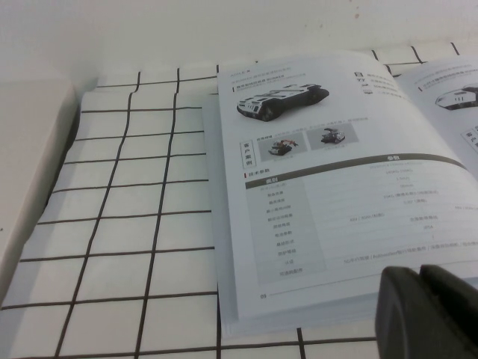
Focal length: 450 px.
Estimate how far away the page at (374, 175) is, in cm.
36.4
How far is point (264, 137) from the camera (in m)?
0.421
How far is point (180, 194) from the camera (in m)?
0.406
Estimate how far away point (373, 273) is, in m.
0.301
